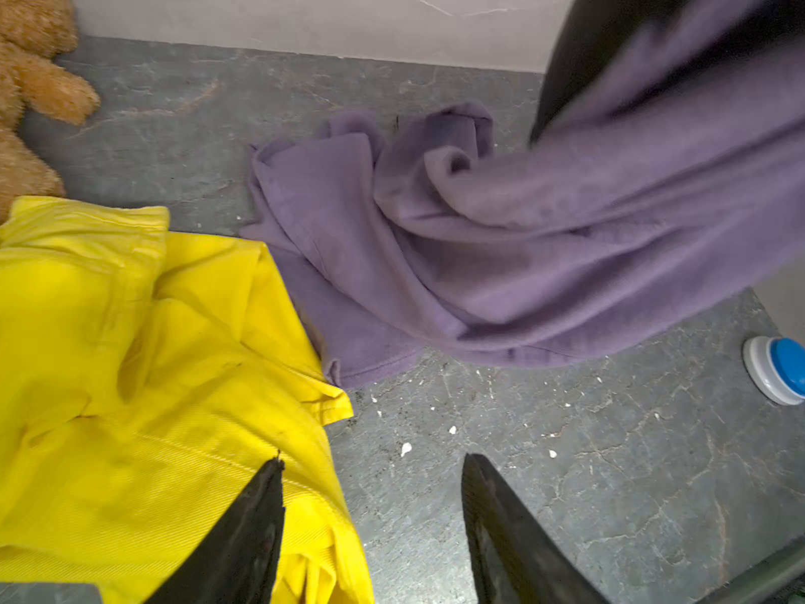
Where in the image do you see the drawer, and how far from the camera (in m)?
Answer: Not in view
